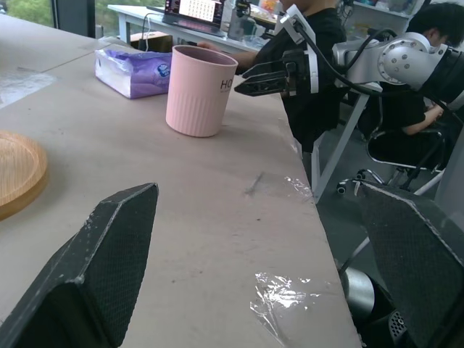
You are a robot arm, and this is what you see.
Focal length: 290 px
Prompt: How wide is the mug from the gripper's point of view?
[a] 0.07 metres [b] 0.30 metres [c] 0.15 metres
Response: a

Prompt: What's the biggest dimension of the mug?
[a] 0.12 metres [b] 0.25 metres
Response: a

